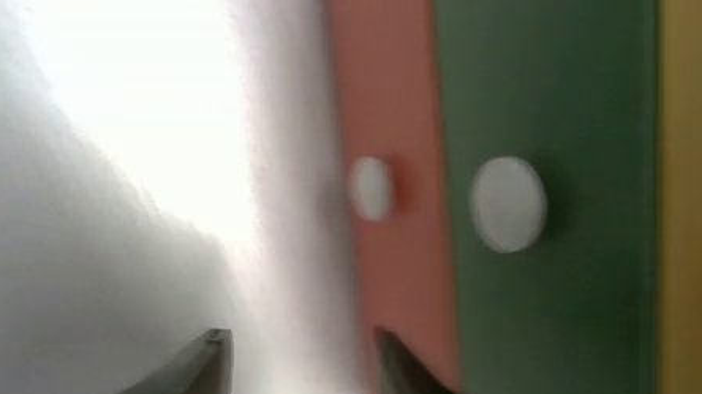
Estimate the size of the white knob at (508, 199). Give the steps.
True span ≈ 2.2 cm
Opposite edges: (508, 157), (508, 252)
Span in the image = 252 − 157 = 95 px
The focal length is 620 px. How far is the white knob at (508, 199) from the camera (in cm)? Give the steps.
Depth = focal length × true span ÷ span in the image = 620 × 2.2 ÷ 95 = 14.4 cm
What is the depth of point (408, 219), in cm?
19.8
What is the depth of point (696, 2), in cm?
9.4
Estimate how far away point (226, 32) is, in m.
0.218
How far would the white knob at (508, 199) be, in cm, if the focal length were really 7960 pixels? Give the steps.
Depth = focal length × true span ÷ span in the image = 7960 × 2.2 ÷ 95 = 184.3 cm
